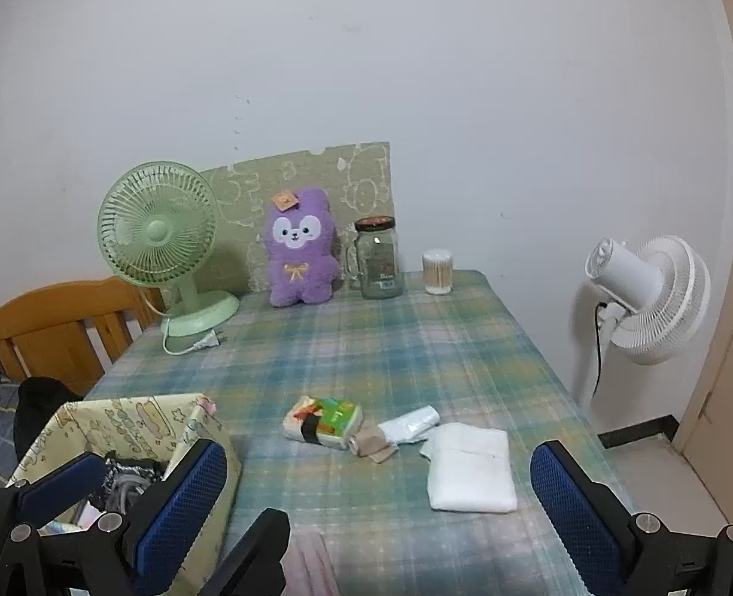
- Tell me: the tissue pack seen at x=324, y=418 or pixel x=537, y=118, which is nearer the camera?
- the tissue pack seen at x=324, y=418
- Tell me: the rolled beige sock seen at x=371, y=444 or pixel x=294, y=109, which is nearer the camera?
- the rolled beige sock seen at x=371, y=444
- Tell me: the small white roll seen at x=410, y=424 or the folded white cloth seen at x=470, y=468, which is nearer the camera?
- the folded white cloth
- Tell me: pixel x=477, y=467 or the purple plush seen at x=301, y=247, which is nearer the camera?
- pixel x=477, y=467
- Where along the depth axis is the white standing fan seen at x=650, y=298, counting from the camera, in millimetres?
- 578 mm
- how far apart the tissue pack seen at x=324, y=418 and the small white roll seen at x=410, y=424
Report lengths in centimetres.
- 8.8 cm
